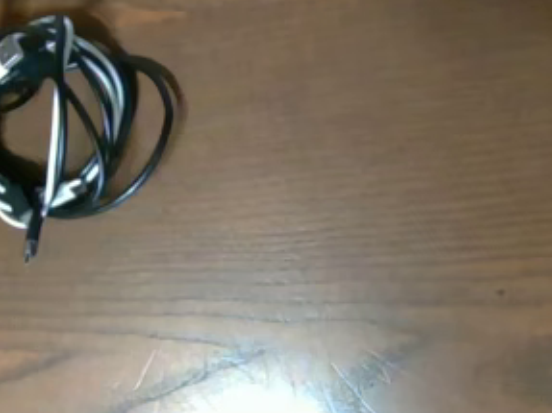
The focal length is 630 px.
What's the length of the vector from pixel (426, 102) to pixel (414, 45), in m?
0.030 m

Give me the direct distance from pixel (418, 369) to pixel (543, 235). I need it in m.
0.093 m

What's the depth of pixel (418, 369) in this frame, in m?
0.321 m

